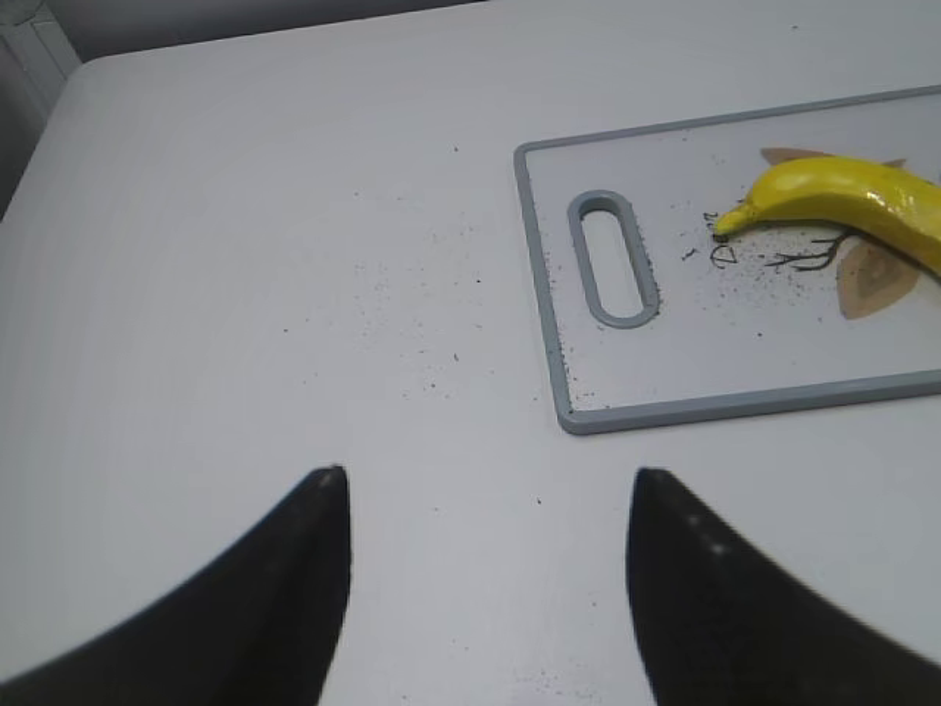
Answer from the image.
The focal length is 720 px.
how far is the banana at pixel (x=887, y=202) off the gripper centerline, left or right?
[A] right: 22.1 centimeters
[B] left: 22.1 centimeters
A
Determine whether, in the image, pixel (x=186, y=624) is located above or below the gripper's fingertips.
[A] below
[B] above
A
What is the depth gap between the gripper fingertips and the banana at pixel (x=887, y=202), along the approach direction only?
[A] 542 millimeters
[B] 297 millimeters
B
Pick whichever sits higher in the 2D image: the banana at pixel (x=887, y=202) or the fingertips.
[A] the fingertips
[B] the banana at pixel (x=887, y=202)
B
